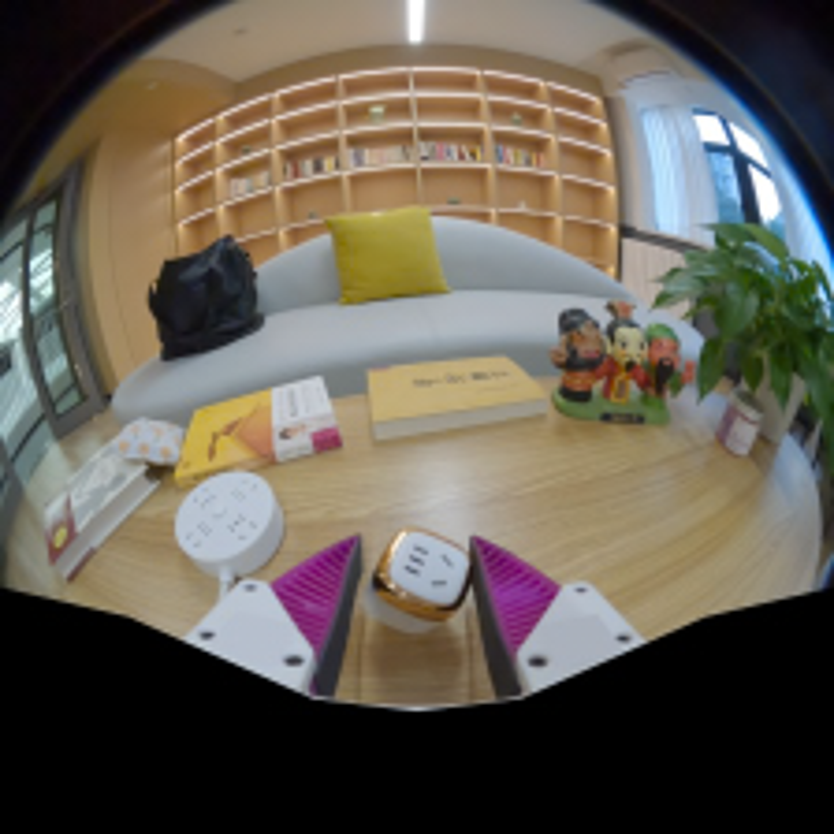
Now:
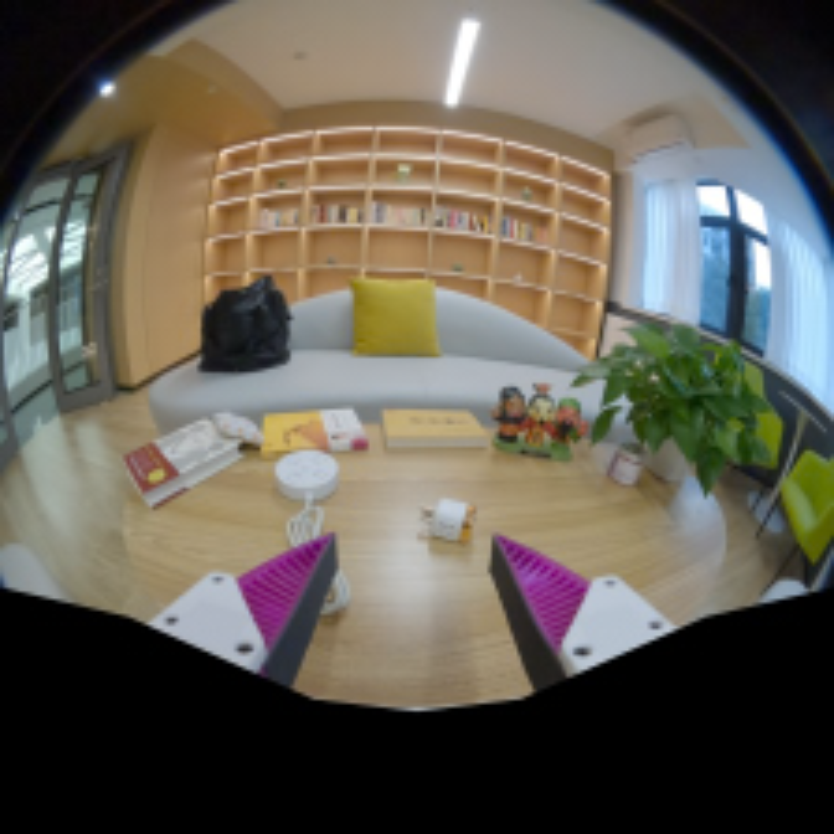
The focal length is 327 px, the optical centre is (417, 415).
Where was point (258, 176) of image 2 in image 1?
[220, 150]
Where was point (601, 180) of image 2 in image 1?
[593, 105]
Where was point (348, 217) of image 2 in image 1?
[324, 168]
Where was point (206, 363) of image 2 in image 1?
[166, 349]
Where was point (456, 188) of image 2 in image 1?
[438, 121]
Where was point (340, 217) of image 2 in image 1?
[316, 170]
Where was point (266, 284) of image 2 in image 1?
[224, 244]
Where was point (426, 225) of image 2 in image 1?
[411, 161]
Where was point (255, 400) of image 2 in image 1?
[212, 385]
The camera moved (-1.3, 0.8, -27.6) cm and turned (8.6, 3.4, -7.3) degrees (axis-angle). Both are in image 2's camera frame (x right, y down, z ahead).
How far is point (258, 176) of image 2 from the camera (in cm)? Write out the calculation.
Same point in image 1: (220, 150)
Lens distortion: too large to triangulate
Estimated depth ≈ 202.4 cm
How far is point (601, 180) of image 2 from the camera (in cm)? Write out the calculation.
Same point in image 1: (593, 105)
Lens distortion: too large to triangulate
Estimated depth ≈ 215.5 cm
